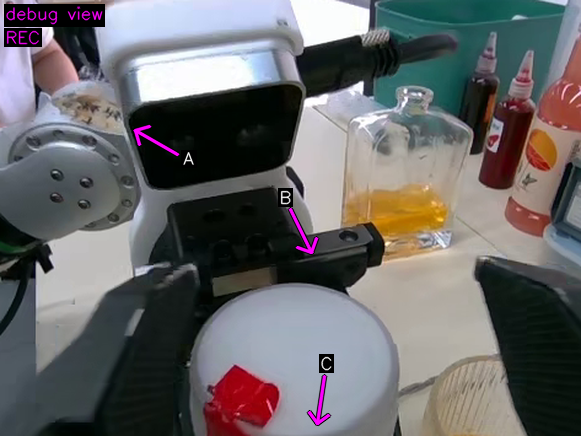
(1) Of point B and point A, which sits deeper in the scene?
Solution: Point B.
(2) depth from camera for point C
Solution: Approximately 76mm.
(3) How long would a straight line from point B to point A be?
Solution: Approximately 56mm.
